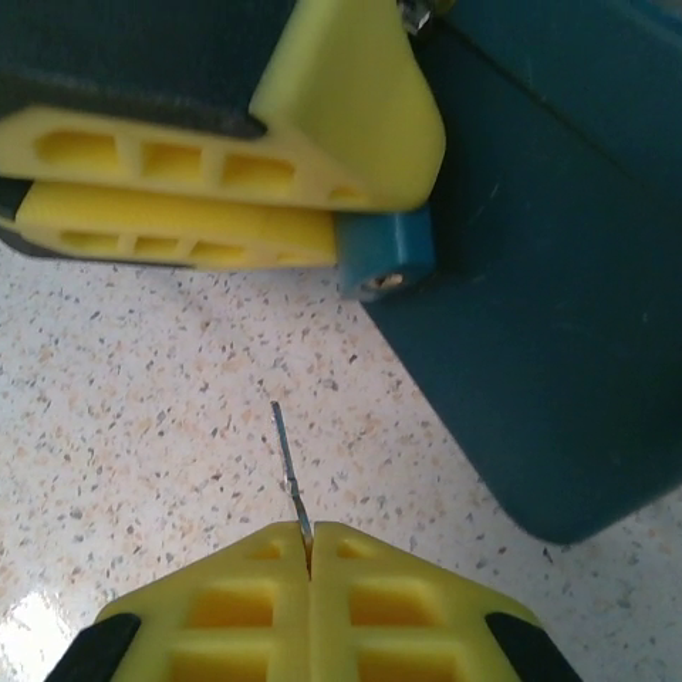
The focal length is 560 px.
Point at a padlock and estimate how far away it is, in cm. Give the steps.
Position in the image: (385, 255)
Opposite edges: (340, 258), (435, 249)
Apparent span = √((435 - 340)² + (258 - 249)²) = 95 px
Actual span ≈ 1.7 cm
Distance from the camera = focal length × actual span / apparent span = 560 × 1.7 / 95 = 10.0 cm
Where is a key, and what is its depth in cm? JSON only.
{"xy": [287, 461], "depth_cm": 17.9}
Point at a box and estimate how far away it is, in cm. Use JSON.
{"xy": [556, 284], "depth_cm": 8.6}
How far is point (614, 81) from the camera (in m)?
0.07
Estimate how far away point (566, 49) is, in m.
0.08
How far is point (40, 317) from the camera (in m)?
0.22
